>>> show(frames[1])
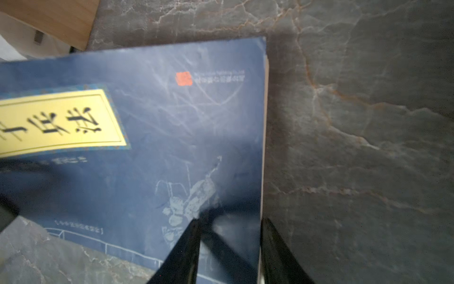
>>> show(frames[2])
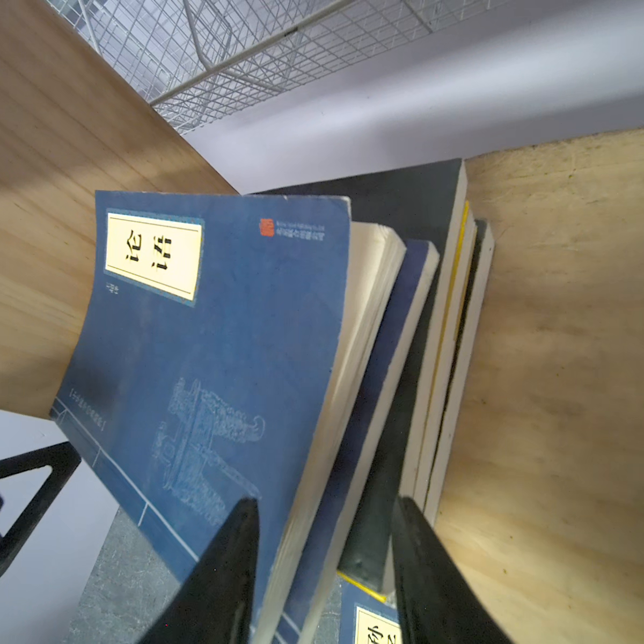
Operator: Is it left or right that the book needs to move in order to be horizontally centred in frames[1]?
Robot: Right
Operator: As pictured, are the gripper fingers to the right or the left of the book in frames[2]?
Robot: Right
